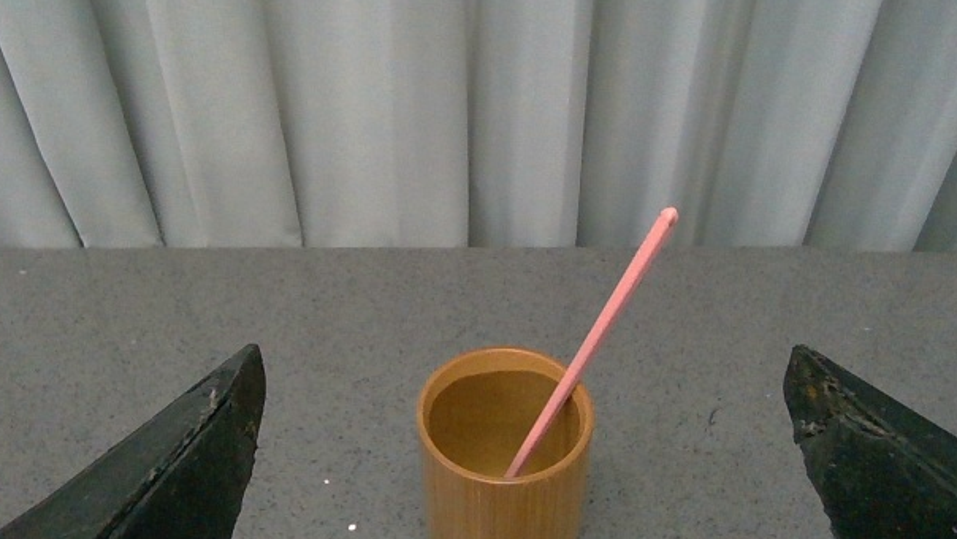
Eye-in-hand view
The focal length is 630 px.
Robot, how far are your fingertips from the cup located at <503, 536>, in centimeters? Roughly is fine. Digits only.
21

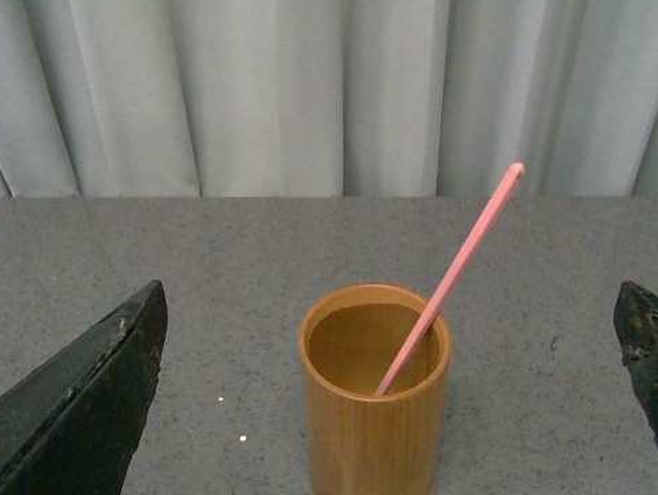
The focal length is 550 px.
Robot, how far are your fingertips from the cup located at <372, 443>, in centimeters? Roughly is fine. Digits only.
21

